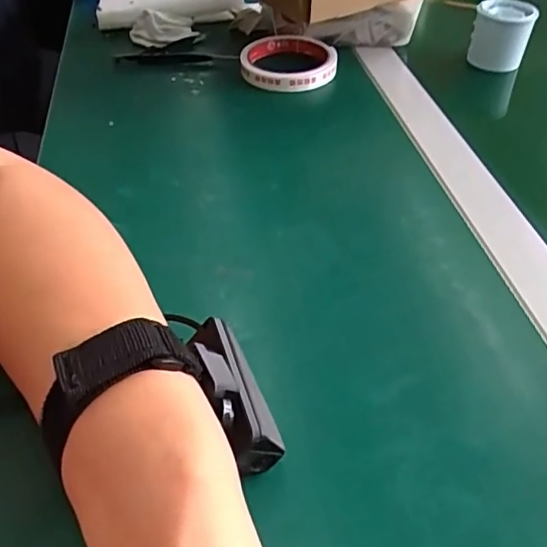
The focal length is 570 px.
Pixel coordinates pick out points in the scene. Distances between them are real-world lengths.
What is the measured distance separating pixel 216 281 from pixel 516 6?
0.425m

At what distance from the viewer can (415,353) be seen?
0.312 meters

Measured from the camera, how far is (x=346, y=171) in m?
0.432

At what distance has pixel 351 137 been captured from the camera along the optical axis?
468 mm

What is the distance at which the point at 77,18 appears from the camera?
2.209 feet

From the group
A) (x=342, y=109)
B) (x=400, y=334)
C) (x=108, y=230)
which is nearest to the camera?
(x=108, y=230)

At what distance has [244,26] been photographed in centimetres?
62.4

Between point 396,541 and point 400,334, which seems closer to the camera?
point 396,541

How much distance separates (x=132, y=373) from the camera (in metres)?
0.215

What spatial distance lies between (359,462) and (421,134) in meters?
0.365

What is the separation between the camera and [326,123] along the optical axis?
0.494 metres

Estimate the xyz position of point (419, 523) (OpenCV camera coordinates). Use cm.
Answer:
(6.2, 10.7, 24.7)

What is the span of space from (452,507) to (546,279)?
0.274 m

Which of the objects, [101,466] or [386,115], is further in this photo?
[386,115]

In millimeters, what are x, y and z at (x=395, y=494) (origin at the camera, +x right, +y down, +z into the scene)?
(54, 97, 255)

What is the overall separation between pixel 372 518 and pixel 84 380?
137 mm

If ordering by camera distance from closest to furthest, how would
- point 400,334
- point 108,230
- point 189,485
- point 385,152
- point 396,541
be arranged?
1. point 189,485
2. point 396,541
3. point 108,230
4. point 400,334
5. point 385,152

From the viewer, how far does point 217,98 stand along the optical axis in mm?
525

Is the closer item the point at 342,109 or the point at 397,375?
the point at 397,375

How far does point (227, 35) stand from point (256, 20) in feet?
0.115

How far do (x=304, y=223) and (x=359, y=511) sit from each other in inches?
7.70

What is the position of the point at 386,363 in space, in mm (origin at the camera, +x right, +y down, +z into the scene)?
(61, 48, 306)

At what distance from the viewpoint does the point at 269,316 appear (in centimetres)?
33.4
